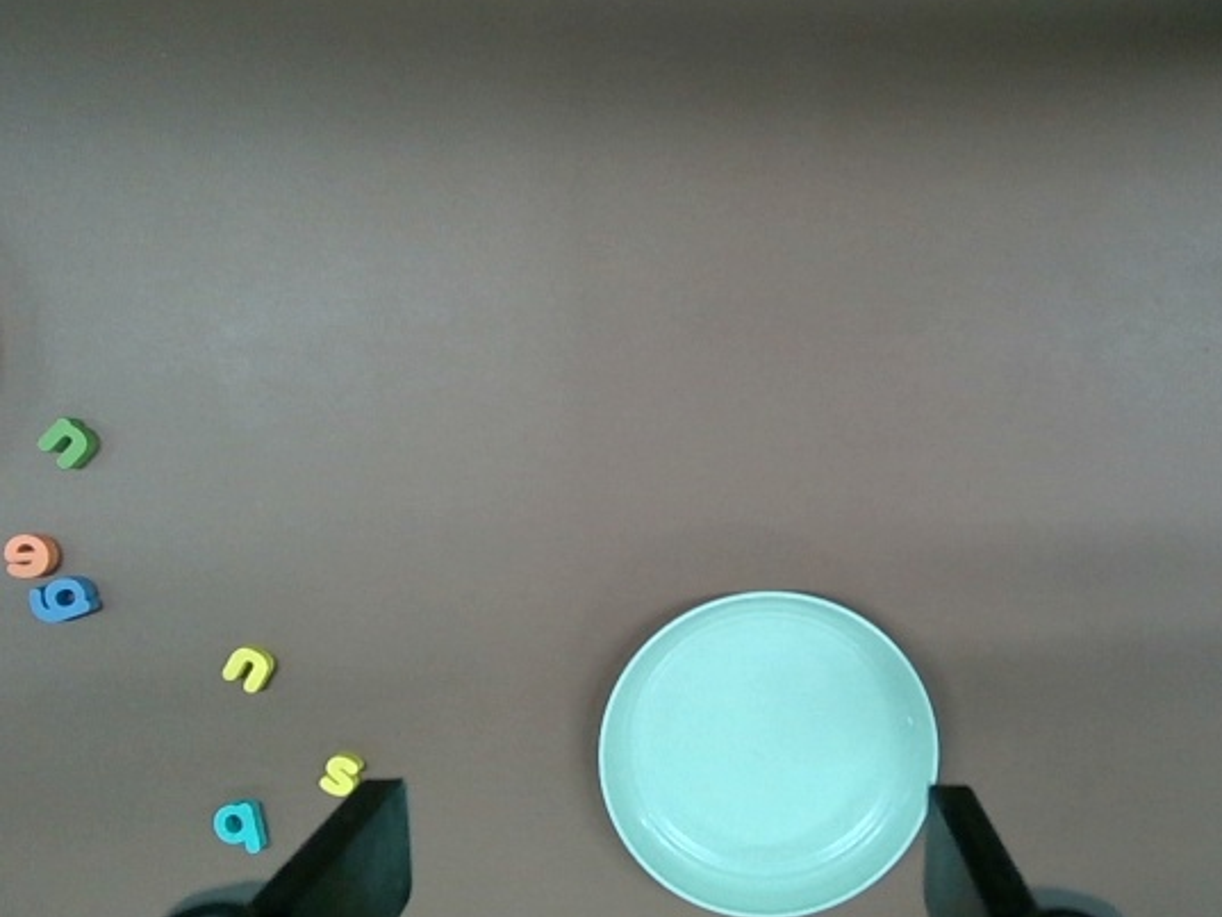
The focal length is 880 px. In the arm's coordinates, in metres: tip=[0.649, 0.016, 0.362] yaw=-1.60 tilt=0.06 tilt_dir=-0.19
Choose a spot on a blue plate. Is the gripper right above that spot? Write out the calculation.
Blue plate: pixel (765, 758)
Spot straight below the gripper: (704, 552)
Error right in the image ≈ 0.035 m
Error up in the image ≈ -0.128 m
Image right, in the arm's axes = (cos(yaw), sin(yaw)) = (cos(-1.60), sin(-1.60)) = (-0.029, -1.000)
Image up, in the arm's axes = (-sin(yaw), cos(yaw)) = (1.000, -0.029)
Move = error right × image right + error up × image up = 0.035 × (-0.029, -1.000) + (-0.128) × (1.000, -0.029) = (-0.129, -0.031) m
Target = tip + move = (0.649, 0.016) + (-0.129, -0.031) = (0.520, -0.015) m
Distance to move = √((-0.129)² + (-0.031)²) = 0.133 m
Lined up (within 0.02 m)? 0.133 ≥ 0.02, so no
